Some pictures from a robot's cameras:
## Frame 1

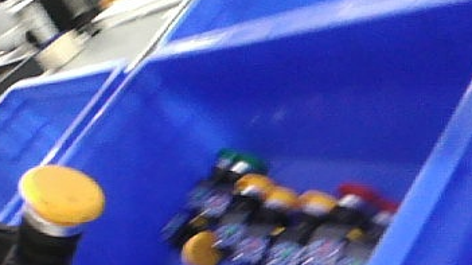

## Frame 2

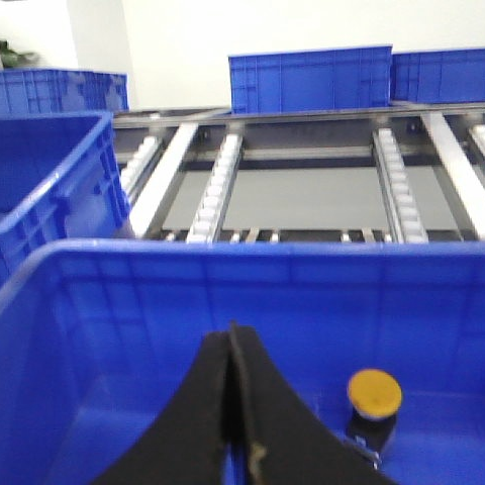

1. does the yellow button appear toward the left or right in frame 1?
Left.
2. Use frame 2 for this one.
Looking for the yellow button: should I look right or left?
Right.
